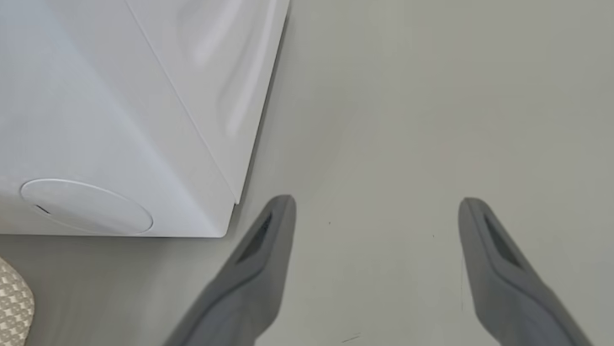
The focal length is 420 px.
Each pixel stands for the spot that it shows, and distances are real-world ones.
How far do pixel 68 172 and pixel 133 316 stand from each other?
0.154 m

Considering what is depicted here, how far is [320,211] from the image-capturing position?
0.427 m

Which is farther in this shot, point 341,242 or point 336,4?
point 336,4

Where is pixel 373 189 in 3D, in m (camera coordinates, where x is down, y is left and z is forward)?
(0.018, -0.072, 0.429)

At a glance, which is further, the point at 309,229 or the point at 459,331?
the point at 309,229

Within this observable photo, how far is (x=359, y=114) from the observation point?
1.603 feet

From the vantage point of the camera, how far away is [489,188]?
402 millimetres

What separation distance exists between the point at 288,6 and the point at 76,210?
0.411 m

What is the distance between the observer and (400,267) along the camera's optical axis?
1.246 ft

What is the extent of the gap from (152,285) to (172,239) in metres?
0.047

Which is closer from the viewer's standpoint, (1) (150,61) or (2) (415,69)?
(1) (150,61)

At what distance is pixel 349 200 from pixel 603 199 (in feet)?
0.834

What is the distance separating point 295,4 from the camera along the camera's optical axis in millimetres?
627

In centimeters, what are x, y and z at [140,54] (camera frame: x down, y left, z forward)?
(-7.5, 10.4, 26.9)

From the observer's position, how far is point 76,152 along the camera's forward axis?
311 mm

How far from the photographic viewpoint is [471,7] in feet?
1.845

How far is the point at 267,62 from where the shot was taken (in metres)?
0.510

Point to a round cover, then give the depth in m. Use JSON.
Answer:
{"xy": [87, 205], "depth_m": 0.383}
